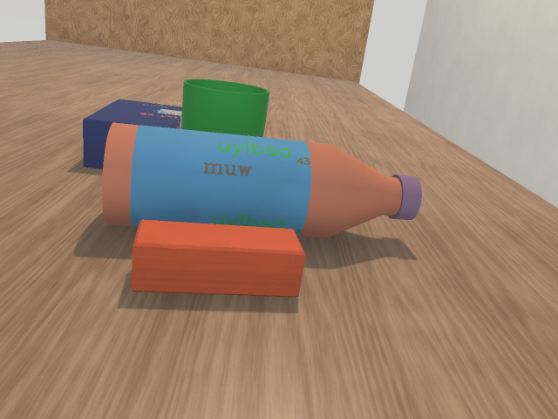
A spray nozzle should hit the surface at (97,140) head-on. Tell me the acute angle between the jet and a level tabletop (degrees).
0

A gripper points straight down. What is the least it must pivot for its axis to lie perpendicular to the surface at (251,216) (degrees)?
72

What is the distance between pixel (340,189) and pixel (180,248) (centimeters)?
11

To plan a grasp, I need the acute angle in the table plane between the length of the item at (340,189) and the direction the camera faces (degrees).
79

